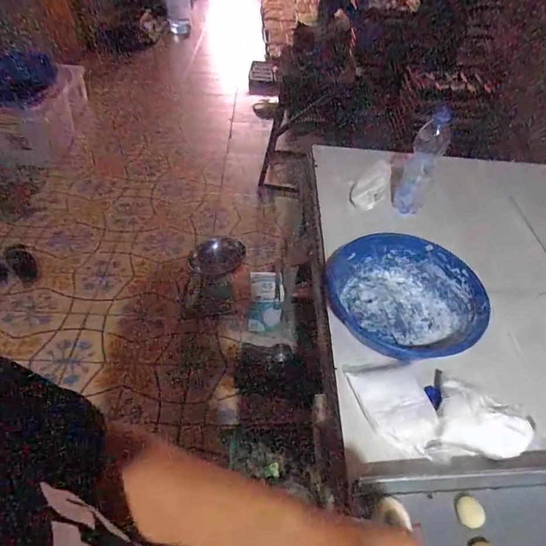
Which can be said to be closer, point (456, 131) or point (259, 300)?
point (456, 131)

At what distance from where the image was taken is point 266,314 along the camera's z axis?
1536mm

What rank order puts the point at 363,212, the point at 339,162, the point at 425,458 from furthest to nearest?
the point at 339,162, the point at 363,212, the point at 425,458

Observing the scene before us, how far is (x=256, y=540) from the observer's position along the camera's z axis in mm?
340

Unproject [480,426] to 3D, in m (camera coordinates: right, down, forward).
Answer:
(0.285, 0.211, 0.567)

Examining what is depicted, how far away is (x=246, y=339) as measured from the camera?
1575mm

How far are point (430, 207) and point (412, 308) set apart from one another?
0.287 metres

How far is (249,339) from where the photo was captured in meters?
1.541

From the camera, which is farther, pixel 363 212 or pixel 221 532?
pixel 363 212

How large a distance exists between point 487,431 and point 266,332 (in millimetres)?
1026

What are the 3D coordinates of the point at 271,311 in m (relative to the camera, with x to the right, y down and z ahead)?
(-0.005, 0.142, 1.533)

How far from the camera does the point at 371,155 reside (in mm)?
1081

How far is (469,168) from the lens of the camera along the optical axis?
0.881 metres

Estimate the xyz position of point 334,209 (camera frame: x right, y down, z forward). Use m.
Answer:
(0.154, -0.160, 1.042)

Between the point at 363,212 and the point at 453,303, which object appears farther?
the point at 363,212

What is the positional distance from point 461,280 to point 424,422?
0.960ft

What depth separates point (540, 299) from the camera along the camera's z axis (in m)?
0.847

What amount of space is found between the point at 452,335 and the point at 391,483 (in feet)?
0.913

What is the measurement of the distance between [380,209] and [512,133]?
29.9 centimetres

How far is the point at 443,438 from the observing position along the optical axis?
57.7 centimetres

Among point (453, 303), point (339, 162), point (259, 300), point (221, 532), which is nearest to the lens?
point (221, 532)

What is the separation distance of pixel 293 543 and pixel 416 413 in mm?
317

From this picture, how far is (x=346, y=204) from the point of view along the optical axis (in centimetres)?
101.2
